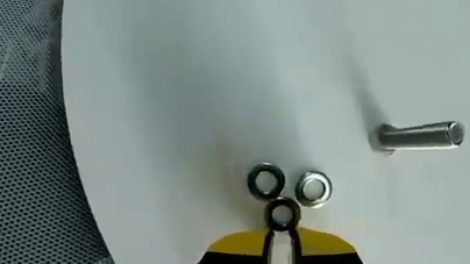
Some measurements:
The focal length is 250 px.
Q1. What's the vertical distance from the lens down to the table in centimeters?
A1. Approx. 12.4 cm.

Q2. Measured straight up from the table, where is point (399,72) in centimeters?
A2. Approx. 0.0 cm.

